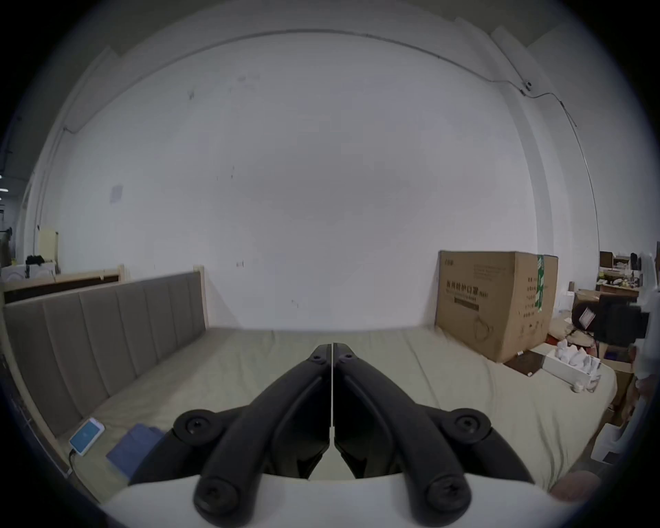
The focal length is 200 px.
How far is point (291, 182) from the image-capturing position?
3.501 ft

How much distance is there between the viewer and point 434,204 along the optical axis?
43.33 inches

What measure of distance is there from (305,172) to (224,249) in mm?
668

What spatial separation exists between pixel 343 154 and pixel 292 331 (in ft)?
3.656

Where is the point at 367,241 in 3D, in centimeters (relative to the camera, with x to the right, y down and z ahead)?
(21.7, -13.7, 110.9)

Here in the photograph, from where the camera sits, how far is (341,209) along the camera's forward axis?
1.090 metres

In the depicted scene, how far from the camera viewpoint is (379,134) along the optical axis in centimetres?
105.5

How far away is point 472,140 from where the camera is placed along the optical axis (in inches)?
41.47

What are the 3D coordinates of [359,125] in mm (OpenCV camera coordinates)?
(187, -896, 1047)

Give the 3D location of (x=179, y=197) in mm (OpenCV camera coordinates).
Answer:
(-1035, -462, 1035)

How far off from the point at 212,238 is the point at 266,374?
0.870m

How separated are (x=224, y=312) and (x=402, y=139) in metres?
1.602

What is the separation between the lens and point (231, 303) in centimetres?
110.2

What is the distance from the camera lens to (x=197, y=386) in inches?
19.66

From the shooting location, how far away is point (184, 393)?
17.41 inches

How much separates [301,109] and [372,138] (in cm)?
50.7

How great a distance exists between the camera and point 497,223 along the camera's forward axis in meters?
1.110

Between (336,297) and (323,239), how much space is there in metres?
0.340
